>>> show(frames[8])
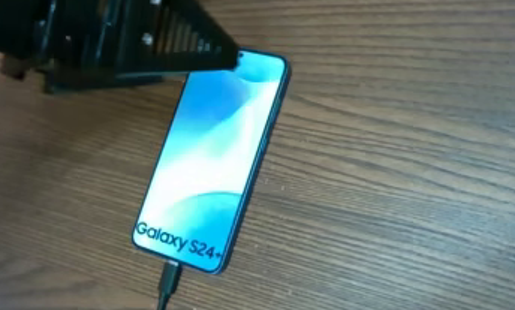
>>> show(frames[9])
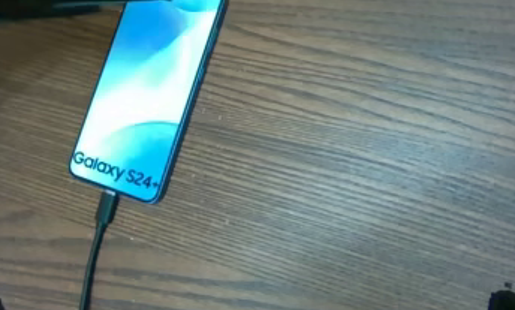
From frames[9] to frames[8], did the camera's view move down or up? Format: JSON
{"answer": "up"}
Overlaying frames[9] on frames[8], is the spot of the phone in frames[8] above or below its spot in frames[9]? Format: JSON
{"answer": "below"}
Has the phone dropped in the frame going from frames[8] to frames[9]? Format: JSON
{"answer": "no"}
